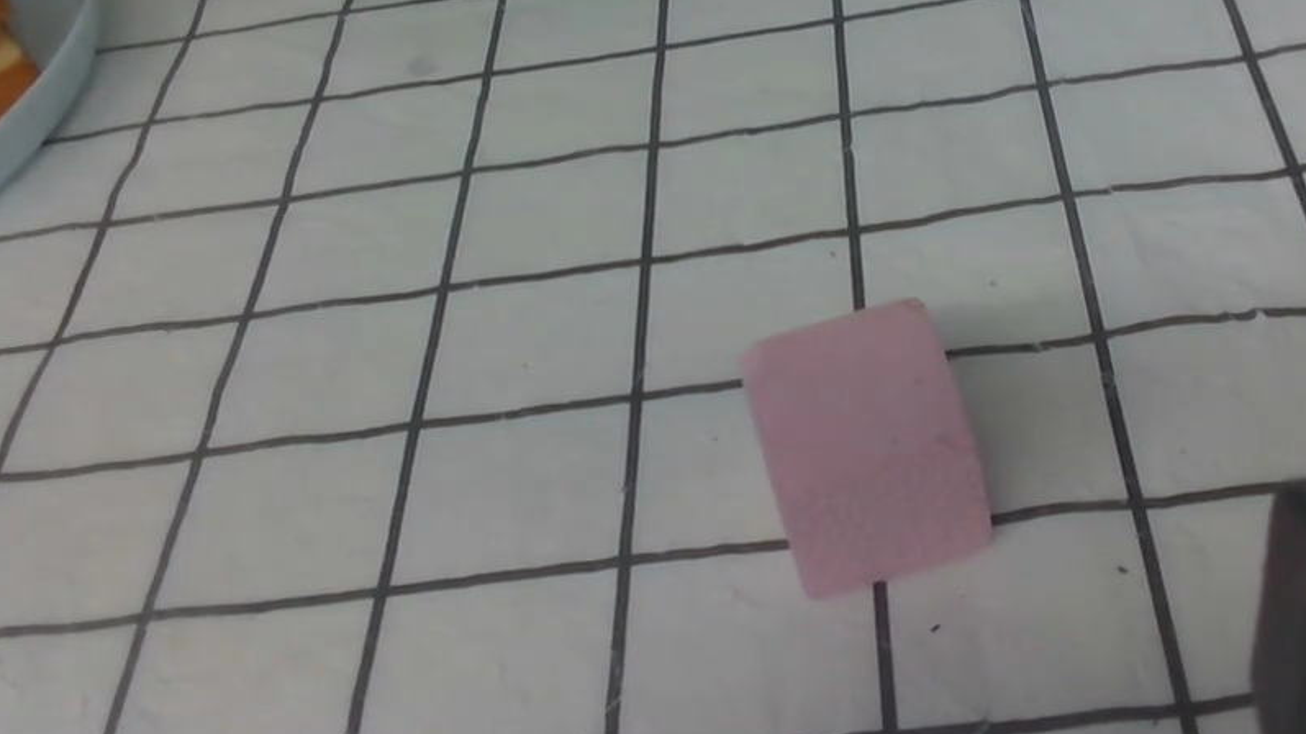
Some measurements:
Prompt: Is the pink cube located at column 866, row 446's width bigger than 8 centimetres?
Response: No

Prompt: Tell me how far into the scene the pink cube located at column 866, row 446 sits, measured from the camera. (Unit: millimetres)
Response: 249 millimetres.

